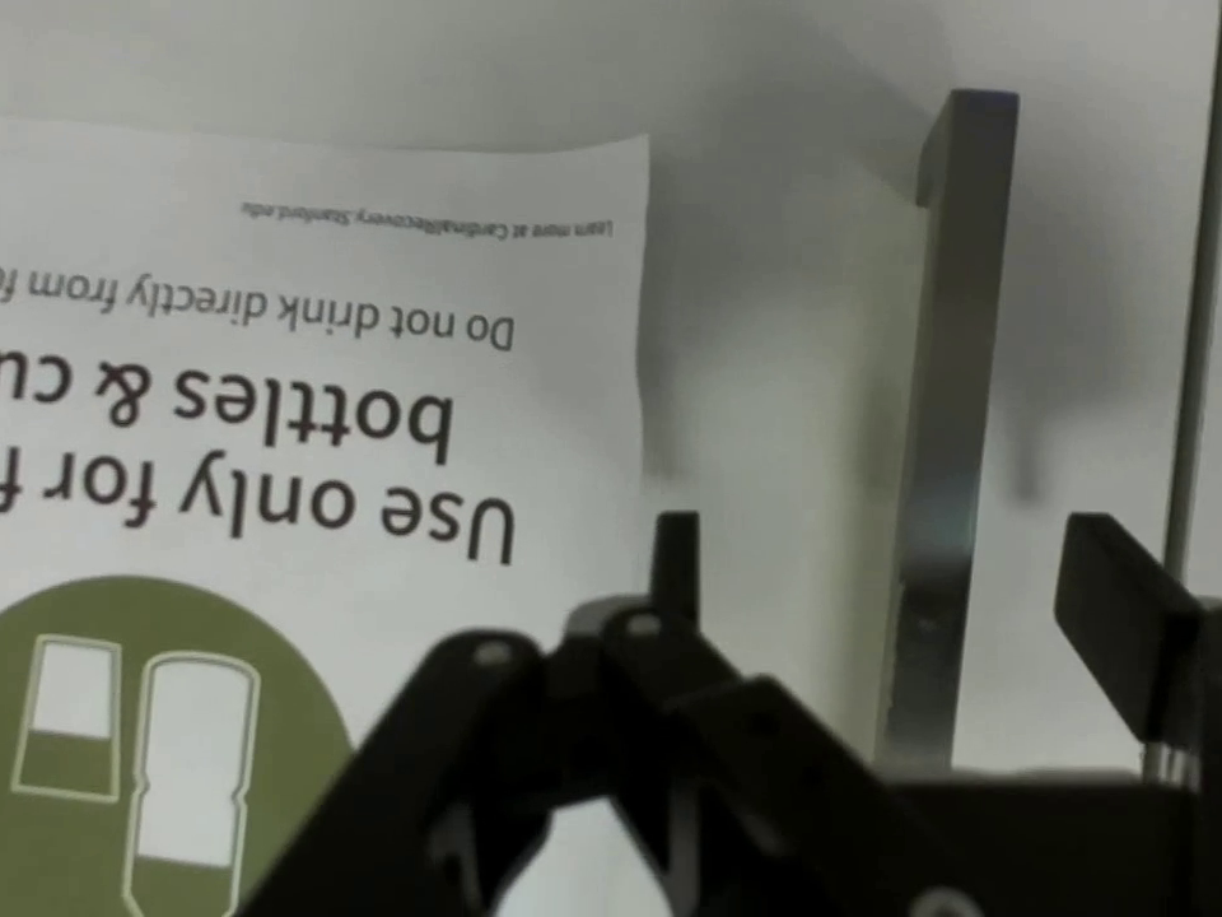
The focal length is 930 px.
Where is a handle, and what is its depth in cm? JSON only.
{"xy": [952, 331], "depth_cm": 16.9}
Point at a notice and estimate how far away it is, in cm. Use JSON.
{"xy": [267, 383], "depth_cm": 19.4}
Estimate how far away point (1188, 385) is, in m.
0.193
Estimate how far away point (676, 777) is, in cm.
10.1
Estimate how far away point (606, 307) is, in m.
0.193
